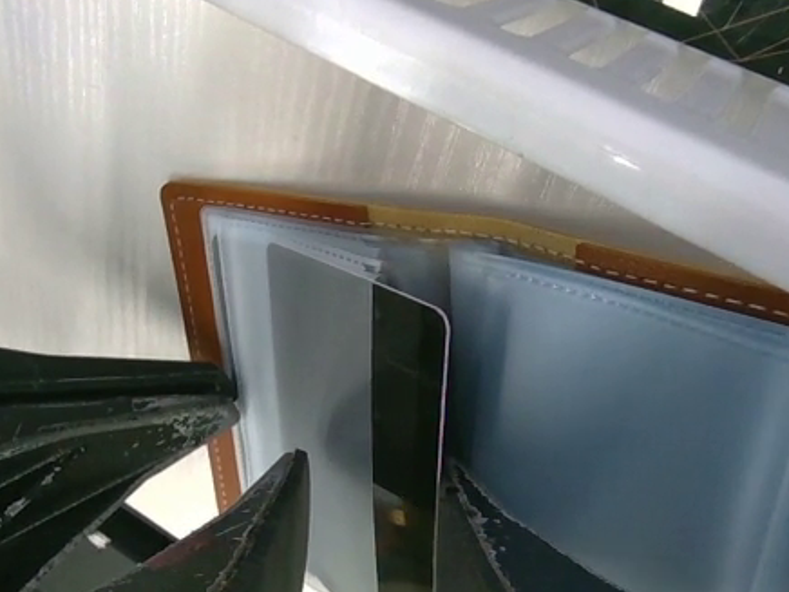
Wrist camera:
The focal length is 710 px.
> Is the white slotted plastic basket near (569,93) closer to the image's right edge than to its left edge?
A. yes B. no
A
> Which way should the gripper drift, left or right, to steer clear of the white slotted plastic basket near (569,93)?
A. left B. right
A
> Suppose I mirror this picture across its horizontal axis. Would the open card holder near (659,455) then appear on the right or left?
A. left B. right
B
